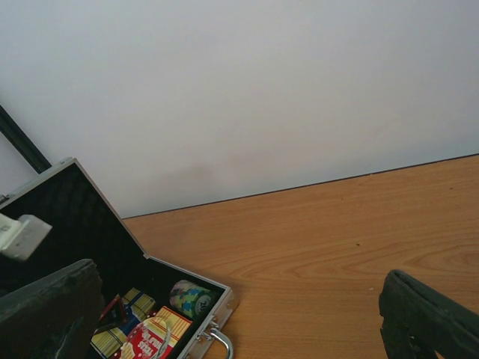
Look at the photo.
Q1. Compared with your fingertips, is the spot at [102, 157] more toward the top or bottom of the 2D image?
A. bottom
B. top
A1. B

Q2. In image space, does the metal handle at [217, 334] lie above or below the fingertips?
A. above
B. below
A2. B

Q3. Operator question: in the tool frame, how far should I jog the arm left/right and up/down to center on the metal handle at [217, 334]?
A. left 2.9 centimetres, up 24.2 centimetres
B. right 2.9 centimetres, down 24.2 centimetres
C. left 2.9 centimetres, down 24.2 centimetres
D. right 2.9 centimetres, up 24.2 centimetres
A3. C

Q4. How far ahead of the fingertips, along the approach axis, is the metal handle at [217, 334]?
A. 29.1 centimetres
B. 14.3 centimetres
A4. B

